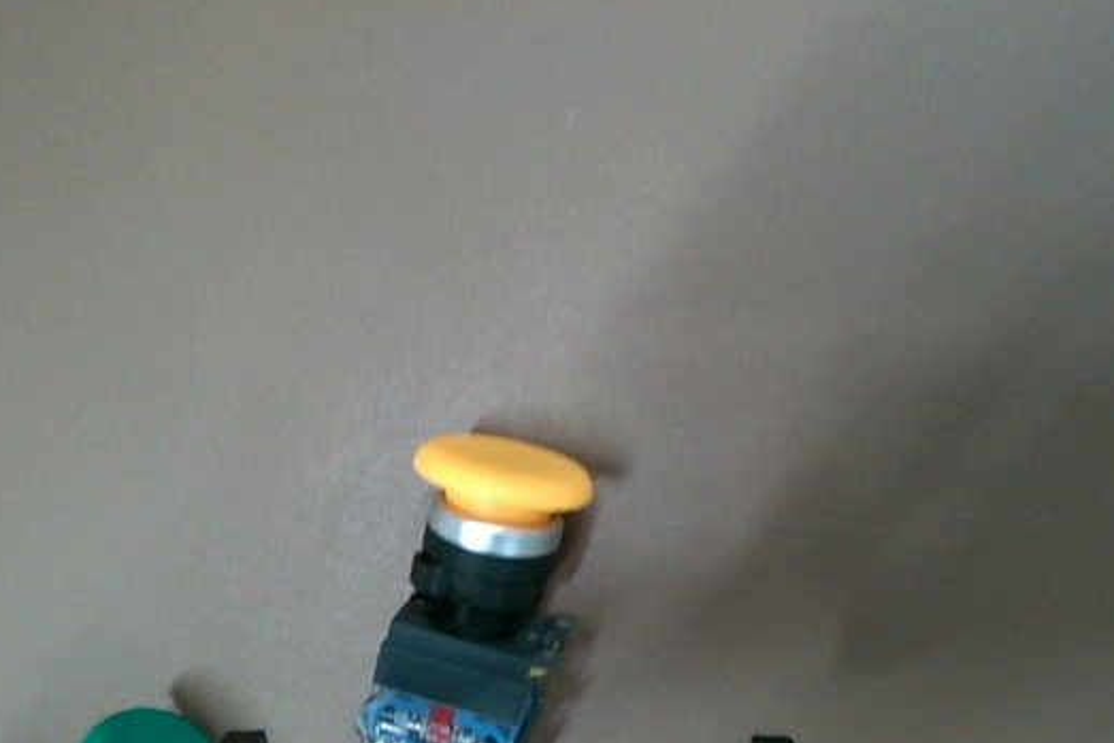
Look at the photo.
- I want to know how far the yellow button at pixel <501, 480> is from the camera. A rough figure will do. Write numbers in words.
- Seventeen centimetres.
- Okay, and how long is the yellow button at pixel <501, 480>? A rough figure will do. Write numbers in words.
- Four centimetres.
